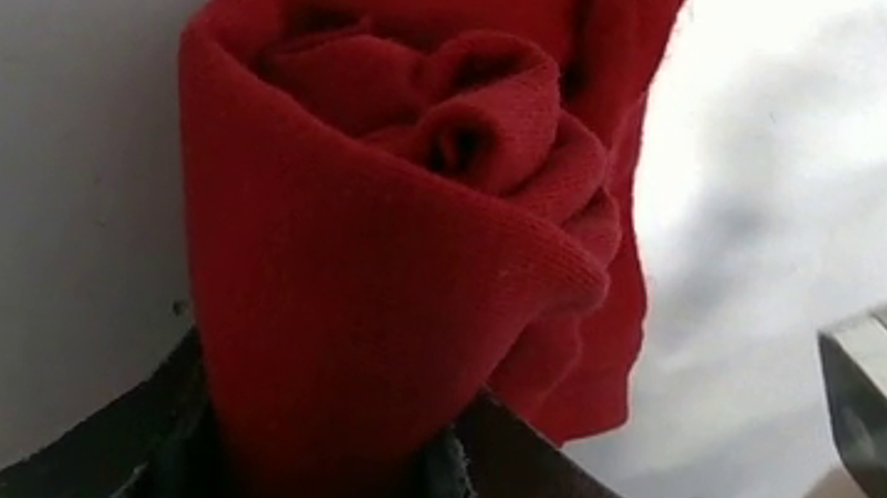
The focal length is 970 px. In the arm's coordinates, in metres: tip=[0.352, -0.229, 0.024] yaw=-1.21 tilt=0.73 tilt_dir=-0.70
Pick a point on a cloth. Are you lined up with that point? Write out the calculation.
Cloth: at (390, 236)
Spot straight below the gripper: (285, 290)
Offset right in the picture ≈ -0.013 m (measured parallel to the ground, though from here the point appears right of the landing spot)
Offset up in the picture ≈ 0.037 m
Picture right, in the arm's axes = (cos(yaw), sin(yaw)) = (cos(-1.21), sin(-1.21)) = (0.353, -0.936)
Picture up, in the arm's axes = (-sin(yaw), cos(yaw)) = (0.936, 0.353)
Move = offset right × picture right + offset up × picture up = -0.013 × (0.353, -0.936) + 0.037 × (0.936, 0.353) = (0.030, 0.025) m
Goal = tip + move = (0.352, -0.229) + (0.030, 0.025) = (0.382, -0.204) m
Distance to move = √(0.030² + 0.025²) = 0.039 m
Lined up (within 0.02 m)? 0.039 ≥ 0.02, so no
